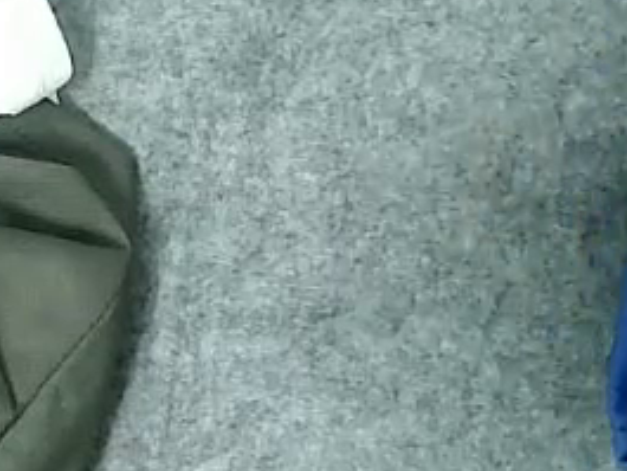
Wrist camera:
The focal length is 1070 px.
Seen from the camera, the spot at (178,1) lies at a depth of 26.7 cm.
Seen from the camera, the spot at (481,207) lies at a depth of 25.8 cm.
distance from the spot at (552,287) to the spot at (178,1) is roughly 11.4 cm
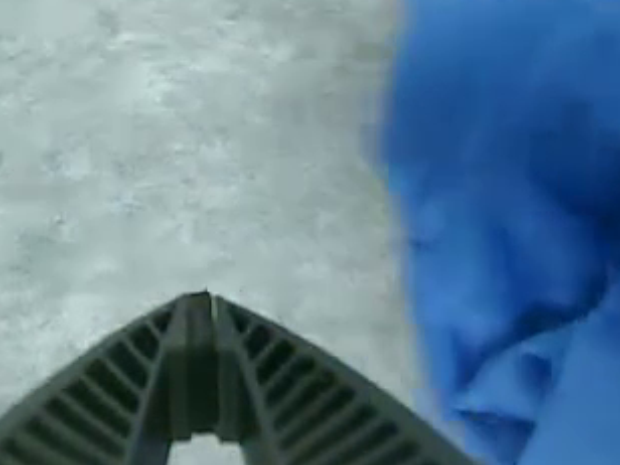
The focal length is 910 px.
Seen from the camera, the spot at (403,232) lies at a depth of 22.4 cm.
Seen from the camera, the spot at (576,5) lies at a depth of 18.8 cm.
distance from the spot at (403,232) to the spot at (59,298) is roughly 8.8 cm
